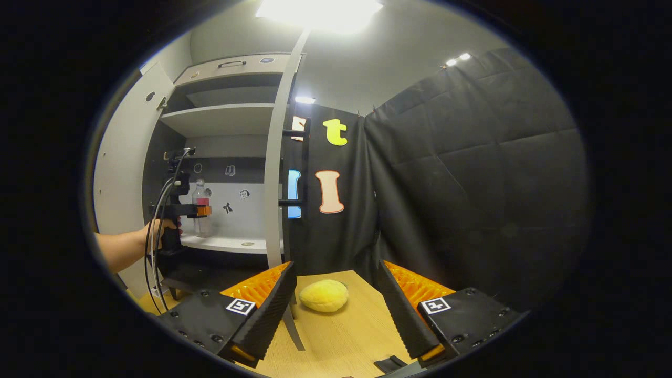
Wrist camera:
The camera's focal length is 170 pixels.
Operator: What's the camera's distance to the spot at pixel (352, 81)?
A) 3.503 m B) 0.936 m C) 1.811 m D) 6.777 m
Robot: C
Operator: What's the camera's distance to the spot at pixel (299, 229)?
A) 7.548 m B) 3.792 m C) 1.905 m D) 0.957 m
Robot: D
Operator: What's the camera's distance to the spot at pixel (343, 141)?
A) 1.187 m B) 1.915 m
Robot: A
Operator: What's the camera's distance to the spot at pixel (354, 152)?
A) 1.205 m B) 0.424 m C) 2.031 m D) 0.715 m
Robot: A
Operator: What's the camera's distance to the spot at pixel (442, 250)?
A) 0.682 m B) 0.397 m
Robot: A
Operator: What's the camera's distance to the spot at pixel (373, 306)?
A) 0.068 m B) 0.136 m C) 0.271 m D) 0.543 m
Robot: D
